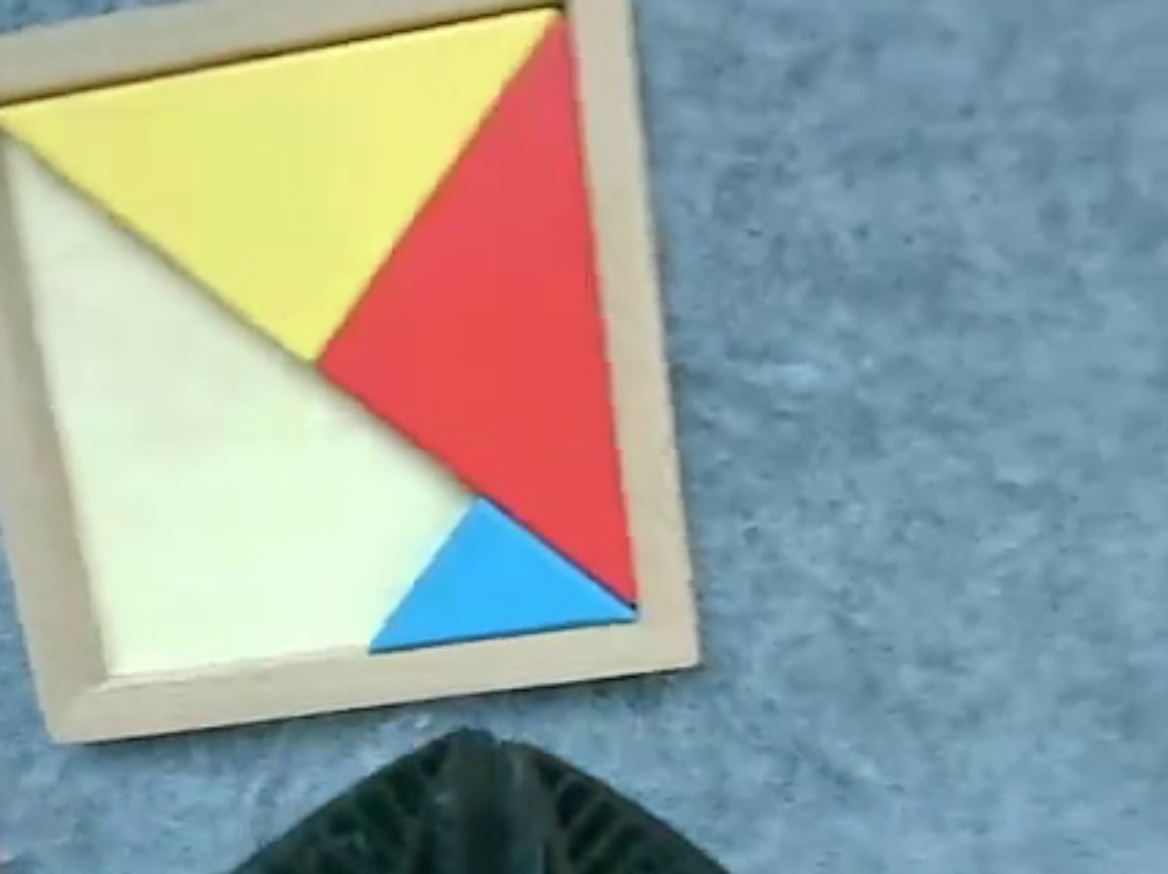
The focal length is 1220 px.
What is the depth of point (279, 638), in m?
0.230
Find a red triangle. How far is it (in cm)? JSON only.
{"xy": [505, 336], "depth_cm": 20.7}
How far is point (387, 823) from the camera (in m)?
0.111
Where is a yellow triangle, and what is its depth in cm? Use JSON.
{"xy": [276, 153], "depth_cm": 20.7}
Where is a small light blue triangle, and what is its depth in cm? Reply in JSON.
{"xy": [496, 586], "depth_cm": 21.5}
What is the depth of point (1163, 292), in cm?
20.1
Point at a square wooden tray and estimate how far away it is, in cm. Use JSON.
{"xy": [260, 20], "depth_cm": 20.5}
